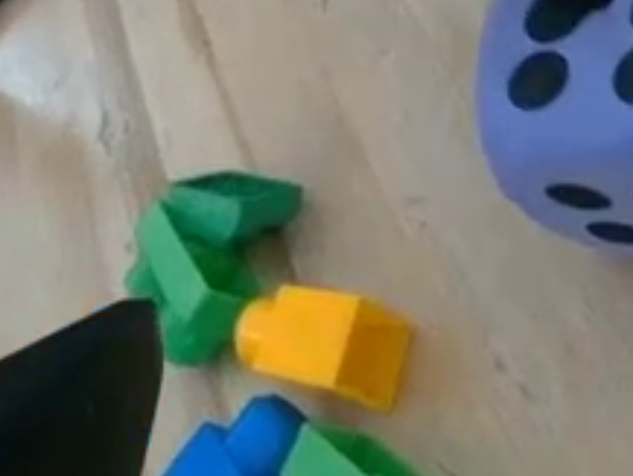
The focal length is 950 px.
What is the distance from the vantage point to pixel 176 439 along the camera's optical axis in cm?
37.8

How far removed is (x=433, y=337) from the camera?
1.043 ft

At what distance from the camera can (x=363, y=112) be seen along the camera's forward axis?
0.383 metres

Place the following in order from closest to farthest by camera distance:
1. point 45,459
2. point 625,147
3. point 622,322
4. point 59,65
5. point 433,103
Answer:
point 45,459 → point 625,147 → point 622,322 → point 433,103 → point 59,65

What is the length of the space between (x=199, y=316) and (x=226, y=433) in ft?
0.158

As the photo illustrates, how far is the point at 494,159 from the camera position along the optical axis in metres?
0.234

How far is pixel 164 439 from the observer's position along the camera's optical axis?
38.2 centimetres

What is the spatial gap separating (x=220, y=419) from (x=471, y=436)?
112mm

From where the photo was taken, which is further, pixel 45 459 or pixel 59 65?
pixel 59 65

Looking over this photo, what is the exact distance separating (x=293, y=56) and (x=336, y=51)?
0.087 feet

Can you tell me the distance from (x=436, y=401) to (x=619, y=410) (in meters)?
0.063

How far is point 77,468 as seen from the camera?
87mm

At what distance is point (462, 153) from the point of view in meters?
0.339

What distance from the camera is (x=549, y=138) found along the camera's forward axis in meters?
0.218

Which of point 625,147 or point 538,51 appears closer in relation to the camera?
point 625,147

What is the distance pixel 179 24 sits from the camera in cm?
50.1

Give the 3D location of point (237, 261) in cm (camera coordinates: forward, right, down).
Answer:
(38.1, -3.0, 0.9)

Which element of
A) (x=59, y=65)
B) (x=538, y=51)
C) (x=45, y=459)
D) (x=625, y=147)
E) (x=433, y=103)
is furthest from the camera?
(x=59, y=65)

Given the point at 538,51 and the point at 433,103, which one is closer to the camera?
the point at 538,51

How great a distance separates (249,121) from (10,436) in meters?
0.359

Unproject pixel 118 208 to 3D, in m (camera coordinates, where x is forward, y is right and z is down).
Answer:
(0.468, -0.095, -0.015)

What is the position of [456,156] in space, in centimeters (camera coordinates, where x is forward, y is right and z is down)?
(34.1, 5.2, -3.0)
